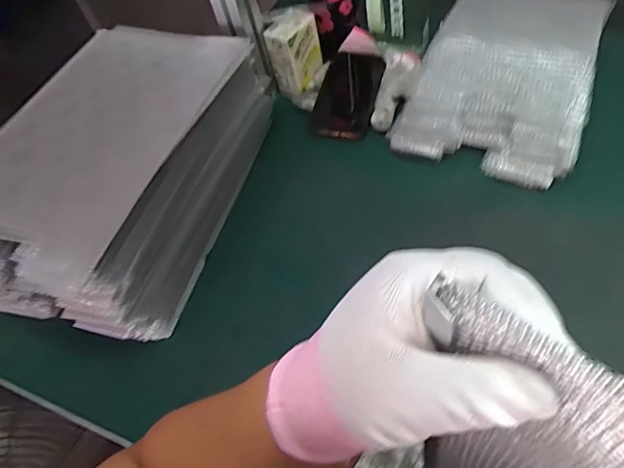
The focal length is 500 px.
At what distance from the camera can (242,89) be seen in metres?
0.61

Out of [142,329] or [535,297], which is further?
[142,329]

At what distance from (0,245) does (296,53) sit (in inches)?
16.23

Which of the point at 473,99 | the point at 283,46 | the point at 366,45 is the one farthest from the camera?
the point at 366,45

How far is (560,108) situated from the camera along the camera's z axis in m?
0.54

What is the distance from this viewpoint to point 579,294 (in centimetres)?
48.1

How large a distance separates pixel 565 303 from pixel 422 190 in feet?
0.73

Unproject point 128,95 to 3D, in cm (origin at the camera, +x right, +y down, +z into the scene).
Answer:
(-20.4, -15.9, 60.1)

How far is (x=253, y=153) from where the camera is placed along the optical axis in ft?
2.19

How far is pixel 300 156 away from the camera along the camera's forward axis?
2.226 feet

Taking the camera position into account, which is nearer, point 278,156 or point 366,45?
point 278,156

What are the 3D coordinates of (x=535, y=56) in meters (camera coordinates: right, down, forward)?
(0.277, -0.219, 0.574)

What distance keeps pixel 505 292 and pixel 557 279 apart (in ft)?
1.20

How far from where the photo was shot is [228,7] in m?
0.64

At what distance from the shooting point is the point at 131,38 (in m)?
0.65

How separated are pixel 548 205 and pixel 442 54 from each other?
0.23 meters

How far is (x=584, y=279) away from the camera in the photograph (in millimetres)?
490

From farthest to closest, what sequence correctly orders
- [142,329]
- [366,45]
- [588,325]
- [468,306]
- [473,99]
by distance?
[366,45], [473,99], [142,329], [588,325], [468,306]

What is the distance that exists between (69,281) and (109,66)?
30.1 centimetres

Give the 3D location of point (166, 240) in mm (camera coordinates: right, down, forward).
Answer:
(-144, 6, 539)

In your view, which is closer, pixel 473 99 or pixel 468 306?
pixel 468 306

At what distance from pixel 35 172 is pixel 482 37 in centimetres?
52.4

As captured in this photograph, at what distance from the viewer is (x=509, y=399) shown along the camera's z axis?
15.6cm
